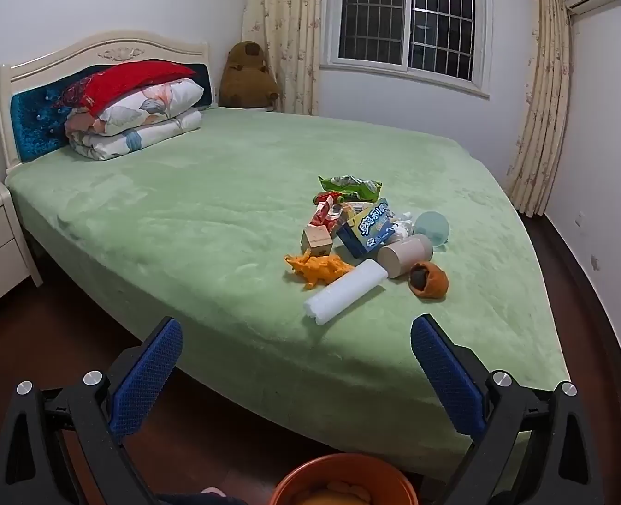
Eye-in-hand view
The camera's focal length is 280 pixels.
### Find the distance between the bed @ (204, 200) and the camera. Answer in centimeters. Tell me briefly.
The camera is separated from the bed @ (204, 200) by 58.4 cm.

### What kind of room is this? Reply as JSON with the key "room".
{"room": "bedroom"}

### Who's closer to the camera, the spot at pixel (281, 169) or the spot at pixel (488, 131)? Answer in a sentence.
Depth-wise, of the spot at pixel (281, 169) and the spot at pixel (488, 131), the nearer is the spot at pixel (281, 169).

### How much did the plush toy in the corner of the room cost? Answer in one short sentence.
I can't tell its price from the photo.

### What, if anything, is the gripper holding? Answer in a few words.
Nothing; it's empty.

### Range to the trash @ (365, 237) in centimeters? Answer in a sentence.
The trash @ (365, 237) has a depth from the camera of 39.9 cm.

